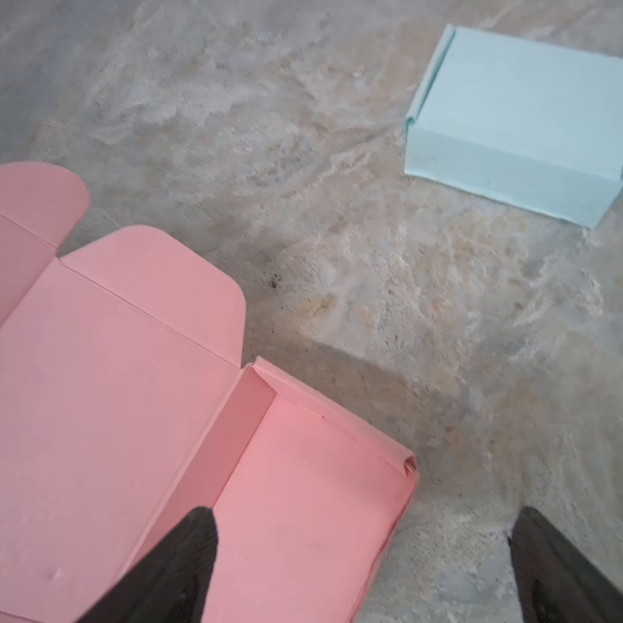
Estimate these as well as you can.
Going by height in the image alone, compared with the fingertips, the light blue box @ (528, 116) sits higher.
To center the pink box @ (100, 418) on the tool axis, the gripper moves 12.7cm left and 4.1cm down.
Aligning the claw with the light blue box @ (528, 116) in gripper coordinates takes 12.6cm right and 8.7cm up.
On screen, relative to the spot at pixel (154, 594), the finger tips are higher.
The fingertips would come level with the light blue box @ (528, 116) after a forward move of 23.3cm.
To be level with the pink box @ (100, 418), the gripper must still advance 8.7cm.
